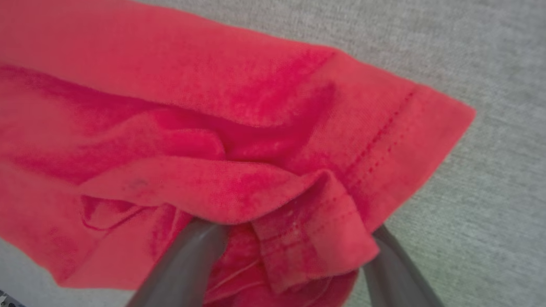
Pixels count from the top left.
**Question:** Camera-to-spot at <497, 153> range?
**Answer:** 82 mm.

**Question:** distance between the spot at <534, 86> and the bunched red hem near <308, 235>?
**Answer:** 86 mm.

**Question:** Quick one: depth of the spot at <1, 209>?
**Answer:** 132 mm.

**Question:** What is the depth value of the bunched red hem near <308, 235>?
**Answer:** 82 mm.

